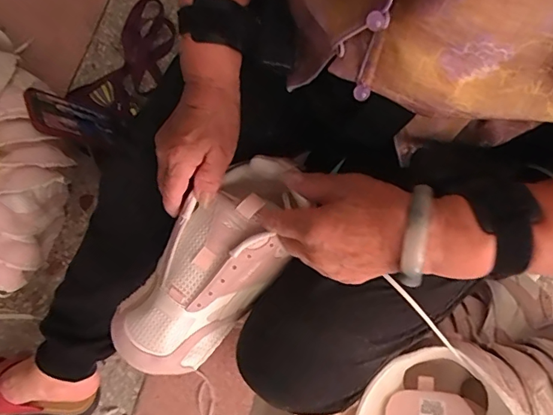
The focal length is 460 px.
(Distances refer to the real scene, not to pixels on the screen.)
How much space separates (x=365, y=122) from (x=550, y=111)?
0.437 ft

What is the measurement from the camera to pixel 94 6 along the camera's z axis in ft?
3.13

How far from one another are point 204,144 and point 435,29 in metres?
0.22

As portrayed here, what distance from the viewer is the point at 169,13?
89.9 centimetres

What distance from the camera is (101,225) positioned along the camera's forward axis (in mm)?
532

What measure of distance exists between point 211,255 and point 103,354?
1.018ft

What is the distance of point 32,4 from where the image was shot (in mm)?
928

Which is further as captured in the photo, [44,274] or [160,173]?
[44,274]

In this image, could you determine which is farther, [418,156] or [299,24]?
[299,24]

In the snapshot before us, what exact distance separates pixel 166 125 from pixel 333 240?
0.650ft

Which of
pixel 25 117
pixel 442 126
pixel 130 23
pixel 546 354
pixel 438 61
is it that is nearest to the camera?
pixel 438 61

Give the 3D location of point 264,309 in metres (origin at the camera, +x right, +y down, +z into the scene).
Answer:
(-0.011, 0.094, 0.428)

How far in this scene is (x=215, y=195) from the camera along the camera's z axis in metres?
0.42

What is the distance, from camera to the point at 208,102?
15.28 inches

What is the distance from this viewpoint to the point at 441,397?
45.3 cm

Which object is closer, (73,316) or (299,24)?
(299,24)

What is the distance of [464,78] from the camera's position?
24.6cm

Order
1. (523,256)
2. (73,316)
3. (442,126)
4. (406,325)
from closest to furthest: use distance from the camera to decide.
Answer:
(523,256), (442,126), (406,325), (73,316)

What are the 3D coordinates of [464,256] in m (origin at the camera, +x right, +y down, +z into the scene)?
(0.113, 0.030, 0.278)

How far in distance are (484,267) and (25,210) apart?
0.65 metres

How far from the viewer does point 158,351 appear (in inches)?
16.51

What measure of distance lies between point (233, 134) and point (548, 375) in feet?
1.23

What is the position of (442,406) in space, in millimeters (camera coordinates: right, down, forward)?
(161, 194, 448)
